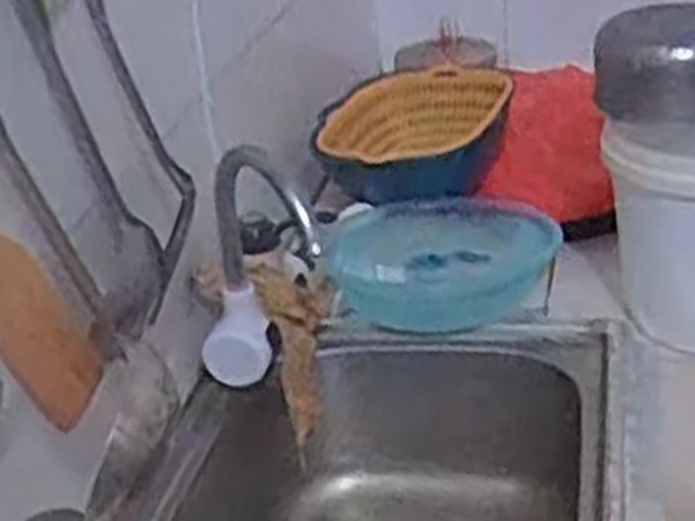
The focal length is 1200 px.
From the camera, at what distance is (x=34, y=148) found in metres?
0.81

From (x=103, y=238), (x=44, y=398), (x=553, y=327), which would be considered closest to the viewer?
(x=44, y=398)

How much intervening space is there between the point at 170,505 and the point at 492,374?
1.129 ft

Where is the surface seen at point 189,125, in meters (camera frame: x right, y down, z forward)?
(-0.143, -0.123, 1.103)

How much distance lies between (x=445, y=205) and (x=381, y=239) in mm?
84

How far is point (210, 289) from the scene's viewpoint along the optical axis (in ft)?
3.51

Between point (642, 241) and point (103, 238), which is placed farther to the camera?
point (642, 241)

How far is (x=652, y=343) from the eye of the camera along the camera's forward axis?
42.95 inches

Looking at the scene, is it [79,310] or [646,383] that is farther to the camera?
[646,383]

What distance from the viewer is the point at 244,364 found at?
41.29 inches

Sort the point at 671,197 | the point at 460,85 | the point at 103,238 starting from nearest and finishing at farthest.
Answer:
the point at 103,238, the point at 671,197, the point at 460,85

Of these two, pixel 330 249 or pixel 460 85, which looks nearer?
pixel 330 249

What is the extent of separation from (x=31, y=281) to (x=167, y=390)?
0.375 ft

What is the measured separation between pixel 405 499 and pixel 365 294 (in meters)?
0.20

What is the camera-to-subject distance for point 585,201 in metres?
1.40

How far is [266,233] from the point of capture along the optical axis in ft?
3.62

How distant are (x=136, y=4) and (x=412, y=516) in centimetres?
54.8

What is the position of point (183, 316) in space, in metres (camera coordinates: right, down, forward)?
(-0.144, 0.049, 1.065)

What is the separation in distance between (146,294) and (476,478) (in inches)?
17.31

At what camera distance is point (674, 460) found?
93.4cm

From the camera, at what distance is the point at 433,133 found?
1.36m

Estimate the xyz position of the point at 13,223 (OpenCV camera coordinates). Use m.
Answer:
(-0.180, -0.020, 0.663)

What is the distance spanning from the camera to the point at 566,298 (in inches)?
45.98
